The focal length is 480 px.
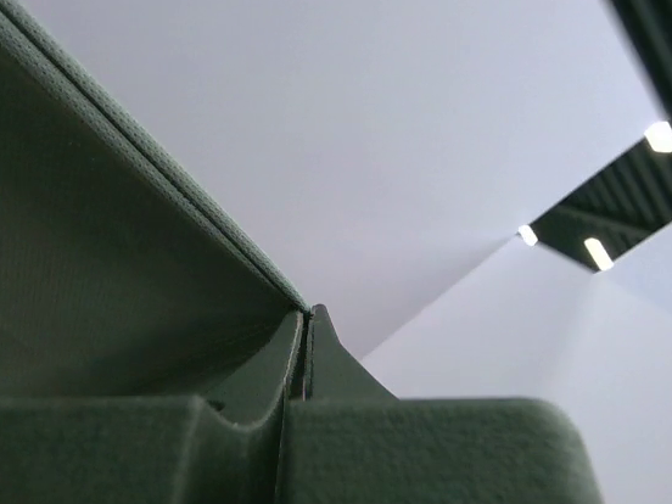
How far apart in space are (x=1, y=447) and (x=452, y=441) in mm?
31

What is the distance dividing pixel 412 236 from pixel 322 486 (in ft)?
2.329

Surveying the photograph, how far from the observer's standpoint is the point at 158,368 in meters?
0.161

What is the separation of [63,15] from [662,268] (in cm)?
88.6

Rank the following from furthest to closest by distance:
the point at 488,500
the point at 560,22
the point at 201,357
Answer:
the point at 560,22
the point at 201,357
the point at 488,500

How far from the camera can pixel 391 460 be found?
0.104ft

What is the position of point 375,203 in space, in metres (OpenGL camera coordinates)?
(0.058, 0.070, -0.700)

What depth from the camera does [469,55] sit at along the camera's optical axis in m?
0.660

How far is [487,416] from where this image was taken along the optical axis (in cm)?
3.4

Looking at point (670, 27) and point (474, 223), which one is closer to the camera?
point (474, 223)

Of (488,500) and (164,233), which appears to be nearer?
(488,500)

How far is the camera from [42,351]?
0.158 metres

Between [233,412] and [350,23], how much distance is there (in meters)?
0.633

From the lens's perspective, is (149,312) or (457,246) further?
(457,246)

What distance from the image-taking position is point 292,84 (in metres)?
0.616

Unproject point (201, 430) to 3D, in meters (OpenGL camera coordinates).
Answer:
(-0.011, -0.014, -0.038)

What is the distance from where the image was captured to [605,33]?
68.7 cm

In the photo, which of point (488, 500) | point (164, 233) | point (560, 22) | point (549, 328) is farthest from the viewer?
point (560, 22)

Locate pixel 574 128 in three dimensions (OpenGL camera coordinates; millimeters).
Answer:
(361, 188, -727)

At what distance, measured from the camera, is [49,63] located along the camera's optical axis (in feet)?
0.308

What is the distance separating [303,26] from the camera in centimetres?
60.2

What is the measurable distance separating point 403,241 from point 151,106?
0.396 metres

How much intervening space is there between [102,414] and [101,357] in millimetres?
143
